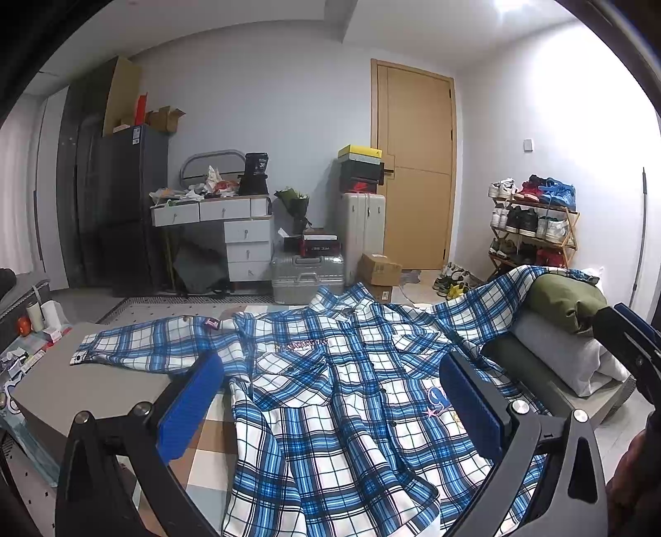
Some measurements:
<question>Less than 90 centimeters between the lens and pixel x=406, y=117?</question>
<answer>no</answer>
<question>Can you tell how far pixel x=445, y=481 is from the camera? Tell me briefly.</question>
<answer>The depth of pixel x=445, y=481 is 21.0 centimeters.</answer>
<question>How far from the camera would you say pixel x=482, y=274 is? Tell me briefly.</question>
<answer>Pixel x=482, y=274 has a depth from the camera of 178.5 centimeters.</answer>
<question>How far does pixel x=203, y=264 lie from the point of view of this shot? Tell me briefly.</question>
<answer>The range from the camera to pixel x=203, y=264 is 166.5 centimeters.</answer>
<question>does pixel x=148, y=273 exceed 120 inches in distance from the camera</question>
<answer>no</answer>
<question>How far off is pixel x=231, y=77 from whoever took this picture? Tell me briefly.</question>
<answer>The camera sees pixel x=231, y=77 at a depth of 145.7 centimeters.</answer>
